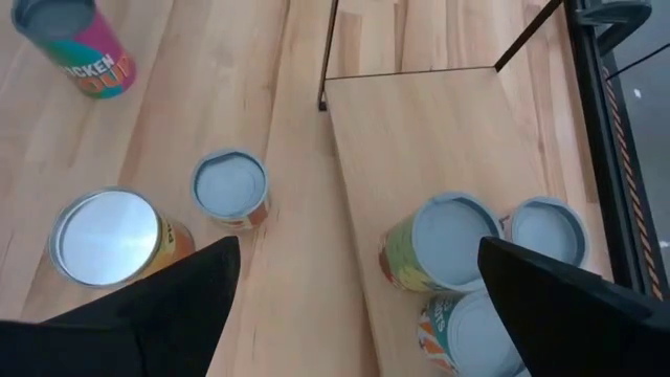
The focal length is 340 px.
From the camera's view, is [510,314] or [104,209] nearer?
[510,314]

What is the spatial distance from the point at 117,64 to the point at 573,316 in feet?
1.341

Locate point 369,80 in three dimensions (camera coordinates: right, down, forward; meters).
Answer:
(0.038, -0.115, 0.353)

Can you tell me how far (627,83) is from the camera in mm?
1651

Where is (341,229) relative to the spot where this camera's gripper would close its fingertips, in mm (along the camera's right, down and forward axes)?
(-1, 21, 237)

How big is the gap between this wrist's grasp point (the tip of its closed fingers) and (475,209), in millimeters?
156

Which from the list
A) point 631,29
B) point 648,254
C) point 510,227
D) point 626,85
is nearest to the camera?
point 510,227

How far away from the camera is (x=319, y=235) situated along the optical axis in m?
0.342

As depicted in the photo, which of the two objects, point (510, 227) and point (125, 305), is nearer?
point (125, 305)

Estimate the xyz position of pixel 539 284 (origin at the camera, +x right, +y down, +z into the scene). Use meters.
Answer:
(0.049, 0.022, 0.080)

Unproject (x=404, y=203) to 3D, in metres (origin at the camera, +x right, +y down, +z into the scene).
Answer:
(0.067, 0.012, 0.316)

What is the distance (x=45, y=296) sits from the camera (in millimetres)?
294

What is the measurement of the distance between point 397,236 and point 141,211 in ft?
0.595

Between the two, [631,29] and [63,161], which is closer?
[63,161]

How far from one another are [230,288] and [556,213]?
0.893 ft

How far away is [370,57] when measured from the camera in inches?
16.44

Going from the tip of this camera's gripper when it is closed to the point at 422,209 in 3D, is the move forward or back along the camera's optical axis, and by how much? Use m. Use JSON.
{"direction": "forward", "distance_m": 0.117}

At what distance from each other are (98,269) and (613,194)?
50.2 centimetres

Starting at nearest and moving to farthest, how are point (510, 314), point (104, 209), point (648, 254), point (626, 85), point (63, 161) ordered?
point (510, 314) < point (104, 209) < point (63, 161) < point (648, 254) < point (626, 85)

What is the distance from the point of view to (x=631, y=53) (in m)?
1.738

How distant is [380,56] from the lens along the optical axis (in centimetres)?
42.0

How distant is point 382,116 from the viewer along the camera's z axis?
34.1 cm

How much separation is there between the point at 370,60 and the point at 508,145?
0.619 ft

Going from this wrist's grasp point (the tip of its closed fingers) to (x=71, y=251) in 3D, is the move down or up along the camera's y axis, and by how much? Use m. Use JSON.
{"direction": "down", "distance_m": 0.021}

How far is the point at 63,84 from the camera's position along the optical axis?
357 mm

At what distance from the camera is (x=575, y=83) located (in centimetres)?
44.7

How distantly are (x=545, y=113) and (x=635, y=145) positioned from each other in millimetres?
1560
